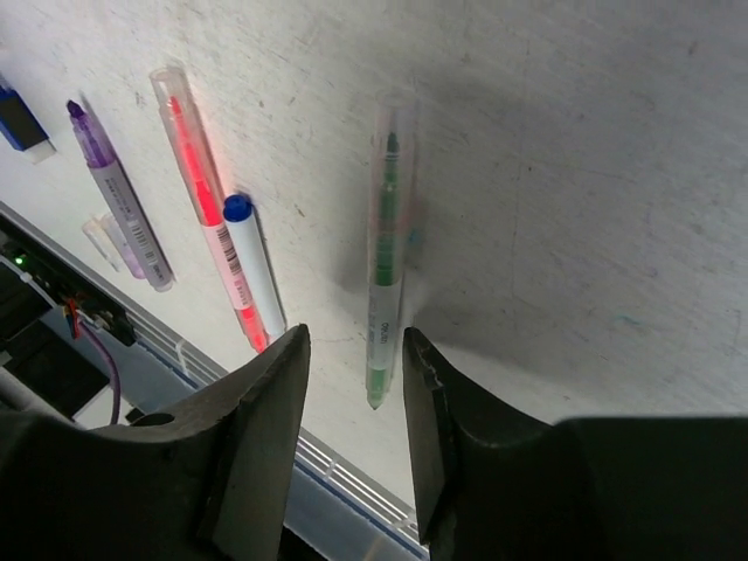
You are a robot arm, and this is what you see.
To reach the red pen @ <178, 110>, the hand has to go left.
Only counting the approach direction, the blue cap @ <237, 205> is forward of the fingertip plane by 3.4 centimetres.
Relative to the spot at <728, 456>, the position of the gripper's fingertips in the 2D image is higher.
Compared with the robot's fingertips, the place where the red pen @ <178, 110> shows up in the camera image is higher.
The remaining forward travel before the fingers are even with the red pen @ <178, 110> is 4.2 centimetres.
